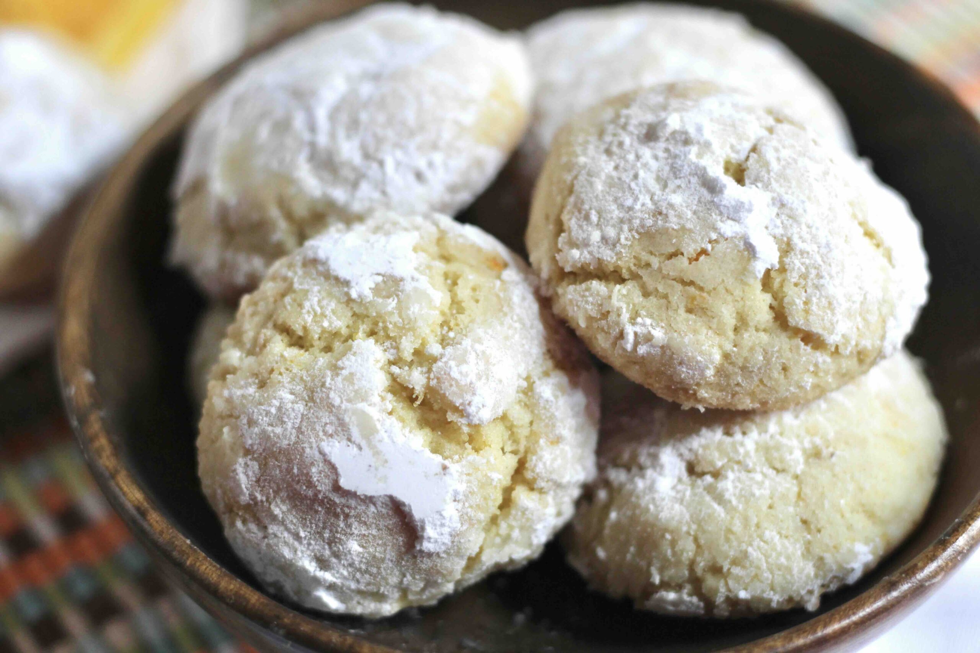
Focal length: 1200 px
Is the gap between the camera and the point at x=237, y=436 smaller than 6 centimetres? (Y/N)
N

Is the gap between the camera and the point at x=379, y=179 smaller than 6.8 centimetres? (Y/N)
N

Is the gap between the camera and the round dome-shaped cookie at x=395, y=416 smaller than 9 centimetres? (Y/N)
N

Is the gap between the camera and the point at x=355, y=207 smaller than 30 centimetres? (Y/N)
Y

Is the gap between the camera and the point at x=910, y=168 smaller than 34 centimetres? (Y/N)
Y

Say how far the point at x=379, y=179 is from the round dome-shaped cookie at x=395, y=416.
3.5 centimetres

